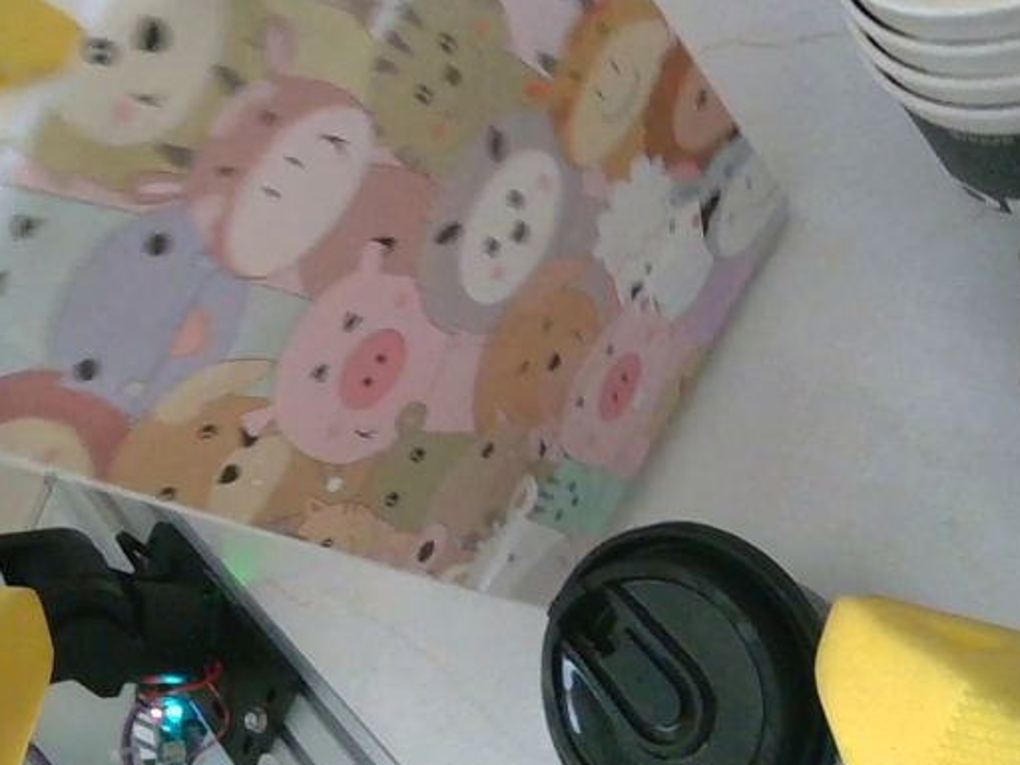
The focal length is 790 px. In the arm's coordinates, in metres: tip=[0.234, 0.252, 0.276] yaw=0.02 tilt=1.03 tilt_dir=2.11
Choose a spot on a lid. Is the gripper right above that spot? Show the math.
Lid: pixel (686, 678)
Spot straight below the gripper: (797, 643)
Gap right in the picture ≈ -0.027 m
Gap up in the picture ≈ -0.008 m
Picture right, in the arm's axes = (cos(yaw), sin(yaw)) = (cos(0.02), sin(0.02)) = (1.000, 0.020)
Picture up, in the arm's axes = (-sin(yaw), cos(yaw)) = (-0.020, 1.000)
Move = gap right * picture right + gap up * picture up = -0.027 * (1.000, 0.020) + (-0.008) * (-0.020, 1.000) = (-0.027, -0.009) m
Target = tip + move = (0.234, 0.252) + (-0.027, -0.009) = (0.207, 0.243) m
Length of the move = sqrt((-0.027)^2 + (-0.009)^2) = 0.028 m
Lined up (within 0.02 m)? 0.028 >= 0.02, so no
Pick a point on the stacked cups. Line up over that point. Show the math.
Stacked cups: pixel (965, 10)
Spot straight below the gripper: (797, 643)
Gap right in the picture ≈ 0.070 m
Gap up in the picture ≈ 0.135 m
Picture right, in the arm's axes = (cos(yaw), sin(yaw)) = (cos(0.02), sin(0.02)) = (1.000, 0.020)
Picture up, in the arm's axes = (-sin(yaw), cos(yaw)) = (-0.020, 1.000)
Move = gap right * picture right + gap up * picture up = 0.070 * (1.000, 0.020) + 0.135 * (-0.020, 1.000) = (0.067, 0.136) m
Target = tip + move = (0.234, 0.252) + (0.067, 0.136) = (0.301, 0.388) m
Length of the move = sqrt(0.067^2 + 0.136^2) = 0.152 m
Lined up to begin with (within 0.02 m)? 0.152 >= 0.02, so no
